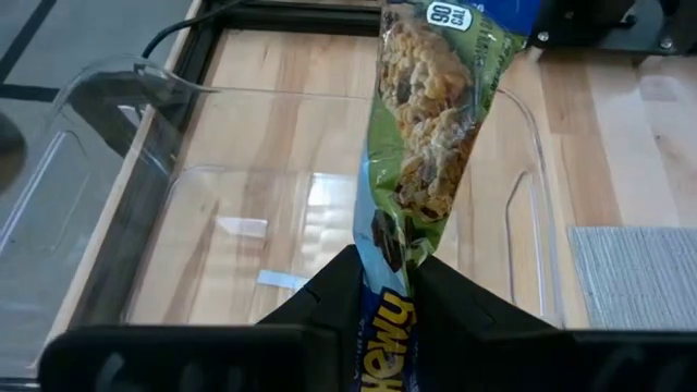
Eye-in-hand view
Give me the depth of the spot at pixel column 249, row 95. 0.329 metres
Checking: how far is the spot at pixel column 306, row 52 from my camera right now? 0.351 metres
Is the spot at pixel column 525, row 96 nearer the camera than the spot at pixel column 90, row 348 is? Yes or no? no
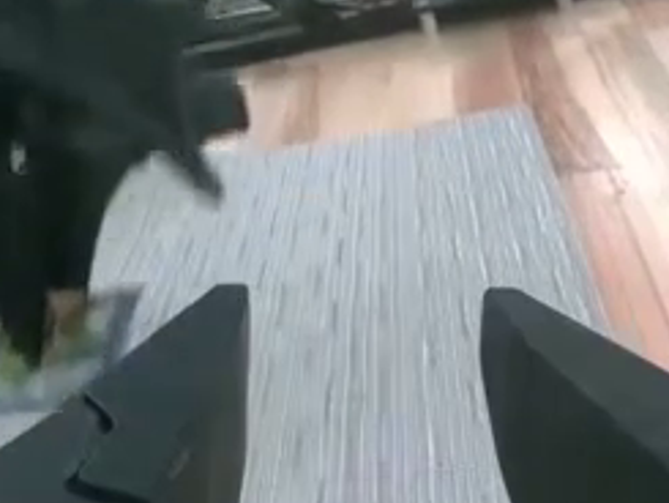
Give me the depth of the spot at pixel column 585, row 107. 0.530 metres
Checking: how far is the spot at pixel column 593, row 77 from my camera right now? 0.562 metres
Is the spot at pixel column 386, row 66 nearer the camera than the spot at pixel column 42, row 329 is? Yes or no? no
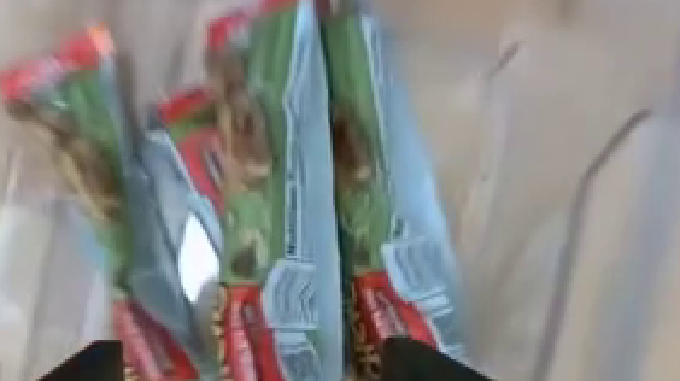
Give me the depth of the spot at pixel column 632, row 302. 0.257 metres
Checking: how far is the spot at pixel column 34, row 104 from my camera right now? 0.258 metres
